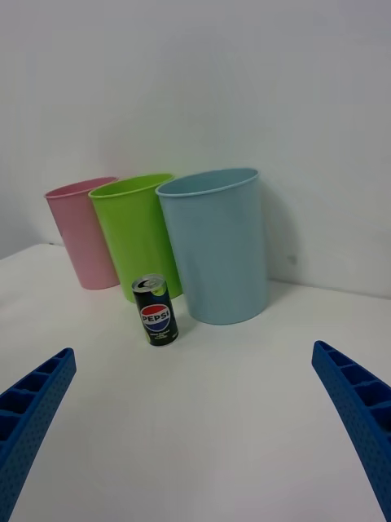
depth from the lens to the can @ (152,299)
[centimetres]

46.7 cm

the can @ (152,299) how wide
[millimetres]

47 mm

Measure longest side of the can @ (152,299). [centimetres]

11.2 cm

